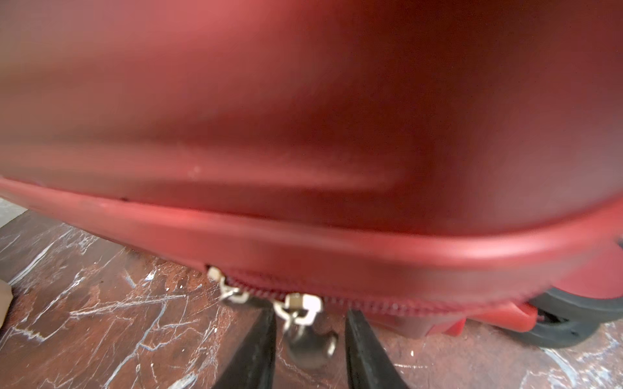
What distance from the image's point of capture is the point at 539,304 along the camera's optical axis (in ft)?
0.34

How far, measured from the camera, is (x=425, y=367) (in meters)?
0.13

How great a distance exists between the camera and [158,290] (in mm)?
216

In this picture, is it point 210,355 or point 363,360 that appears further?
point 210,355

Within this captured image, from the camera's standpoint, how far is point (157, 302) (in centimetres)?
20.8

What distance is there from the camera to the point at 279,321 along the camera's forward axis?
167 mm

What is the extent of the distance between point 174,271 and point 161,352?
0.07 metres

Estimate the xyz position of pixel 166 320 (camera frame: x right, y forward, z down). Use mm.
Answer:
(-128, 194, 106)

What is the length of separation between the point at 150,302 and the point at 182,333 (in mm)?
55

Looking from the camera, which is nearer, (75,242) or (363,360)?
(363,360)

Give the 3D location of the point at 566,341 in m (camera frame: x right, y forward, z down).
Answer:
(0.129, 0.110, 0.070)

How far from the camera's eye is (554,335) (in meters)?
0.11

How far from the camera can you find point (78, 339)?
0.681 ft

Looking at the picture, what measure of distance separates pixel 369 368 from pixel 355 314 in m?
0.02

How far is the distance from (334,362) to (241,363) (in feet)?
0.34

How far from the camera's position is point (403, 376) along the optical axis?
0.428 feet

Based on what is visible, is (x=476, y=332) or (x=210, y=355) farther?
(x=210, y=355)

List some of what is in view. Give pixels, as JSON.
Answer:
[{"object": "red zipper", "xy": [404, 305]}]
